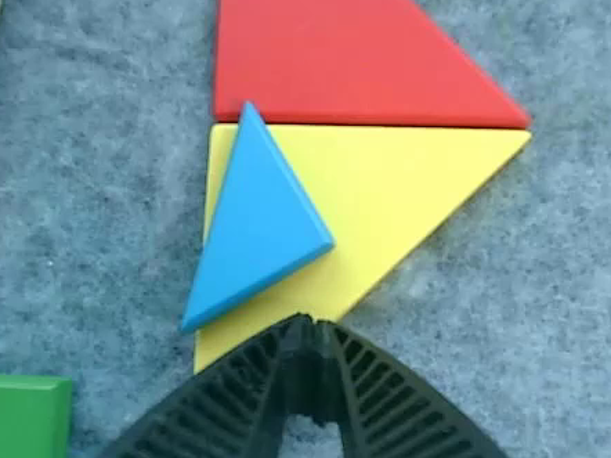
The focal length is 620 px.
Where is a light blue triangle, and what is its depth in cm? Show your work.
Position in the image: (268, 231)
Endpoints: (213, 216), (327, 249)
Size in the image = sqrt((327 - 213)^2 + (249 - 216)^2) = 119 px
Physical size: about 2.3 cm
Depth = focal length * physical size / size in the image = 620 * 2.3 / 119 = 12.0 cm
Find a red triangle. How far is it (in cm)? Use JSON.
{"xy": [324, 42], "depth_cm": 13.3}
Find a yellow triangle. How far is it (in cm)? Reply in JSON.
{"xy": [382, 186], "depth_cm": 12.7}
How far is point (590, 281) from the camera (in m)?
0.133
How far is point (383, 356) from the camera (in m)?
0.108
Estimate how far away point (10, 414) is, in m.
0.124
